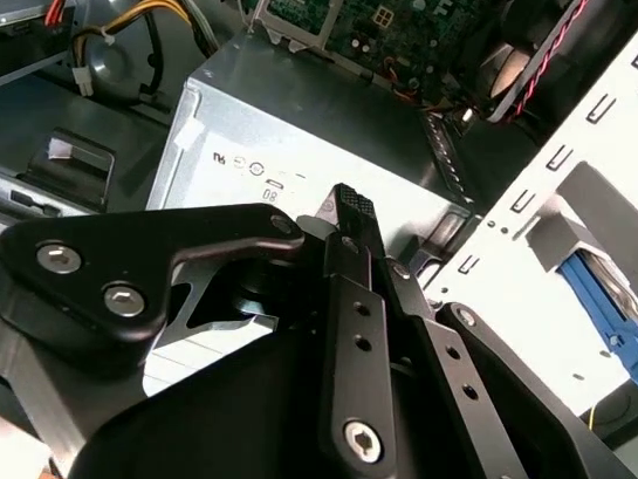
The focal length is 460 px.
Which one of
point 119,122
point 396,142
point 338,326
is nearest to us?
point 338,326

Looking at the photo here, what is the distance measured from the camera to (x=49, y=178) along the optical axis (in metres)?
0.214

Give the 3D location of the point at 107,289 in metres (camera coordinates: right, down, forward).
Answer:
(-0.033, 0.008, 0.072)

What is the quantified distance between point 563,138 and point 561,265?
0.720 feet

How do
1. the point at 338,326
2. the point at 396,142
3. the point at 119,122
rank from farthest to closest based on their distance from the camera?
the point at 119,122 → the point at 396,142 → the point at 338,326

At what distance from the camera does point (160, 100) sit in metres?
0.344

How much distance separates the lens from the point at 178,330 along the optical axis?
94 mm

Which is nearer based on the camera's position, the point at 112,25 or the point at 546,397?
the point at 546,397

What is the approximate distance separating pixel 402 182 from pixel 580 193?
0.703 ft

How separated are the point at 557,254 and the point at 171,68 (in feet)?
1.075

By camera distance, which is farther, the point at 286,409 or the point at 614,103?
the point at 614,103

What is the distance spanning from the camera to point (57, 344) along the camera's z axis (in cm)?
6.8

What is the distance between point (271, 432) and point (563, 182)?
0.373 metres

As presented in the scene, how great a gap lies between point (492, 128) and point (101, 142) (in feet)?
0.803

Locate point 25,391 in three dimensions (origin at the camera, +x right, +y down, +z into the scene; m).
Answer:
(-0.047, 0.024, 0.072)

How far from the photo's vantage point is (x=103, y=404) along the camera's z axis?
66 mm

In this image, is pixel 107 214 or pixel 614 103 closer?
pixel 107 214

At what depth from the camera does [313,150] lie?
203 mm

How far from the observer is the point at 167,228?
0.093 m

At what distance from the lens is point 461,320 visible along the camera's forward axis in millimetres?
114

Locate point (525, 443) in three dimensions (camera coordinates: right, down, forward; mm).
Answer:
(42, 41, 93)

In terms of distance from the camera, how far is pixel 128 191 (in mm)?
265

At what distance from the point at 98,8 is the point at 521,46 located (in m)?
0.270
